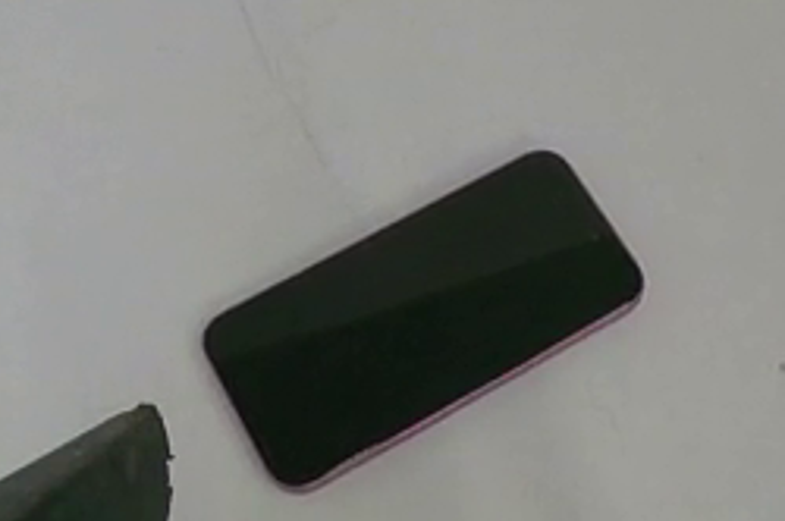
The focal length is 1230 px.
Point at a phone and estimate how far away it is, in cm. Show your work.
Position in the image: (390, 334)
Edge pixels: (238, 416), (607, 220)
Apparent span = √((607 − 238)² + (416 − 220)²) = 418 px
Physical span ≈ 14.7 cm
Depth = focal length × physical span ÷ apparent span = 1230 × 14.7 ÷ 418 = 43.3 cm
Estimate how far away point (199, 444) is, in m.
0.414
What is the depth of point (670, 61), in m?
0.481
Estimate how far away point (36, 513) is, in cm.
11.1
